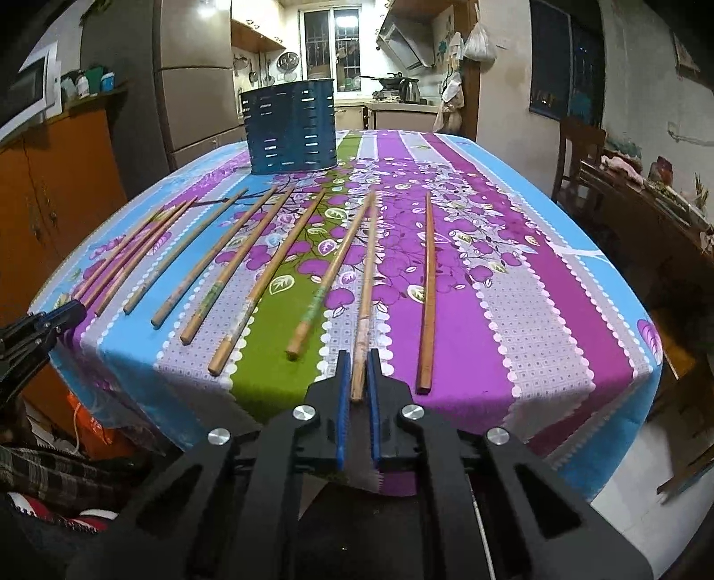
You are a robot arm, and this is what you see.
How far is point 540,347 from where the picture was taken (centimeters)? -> 13.4 cm
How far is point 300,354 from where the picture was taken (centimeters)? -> 13.9 cm
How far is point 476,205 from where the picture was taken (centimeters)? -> 28.0 cm
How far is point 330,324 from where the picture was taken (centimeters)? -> 15.4 cm
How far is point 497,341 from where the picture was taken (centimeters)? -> 14.0 cm
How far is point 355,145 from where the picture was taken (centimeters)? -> 51.9 cm
